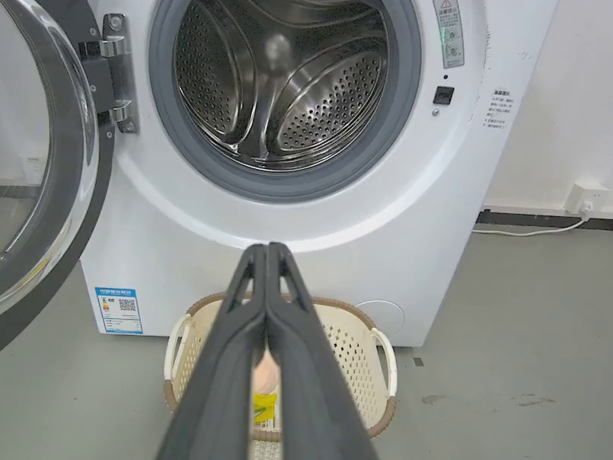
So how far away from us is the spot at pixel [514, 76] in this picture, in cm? 46.6 centimeters.
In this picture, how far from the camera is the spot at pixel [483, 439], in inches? 24.0 inches.
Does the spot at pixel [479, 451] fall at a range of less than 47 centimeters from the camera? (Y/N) N.
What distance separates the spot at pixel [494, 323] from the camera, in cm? 84.6 centimeters.
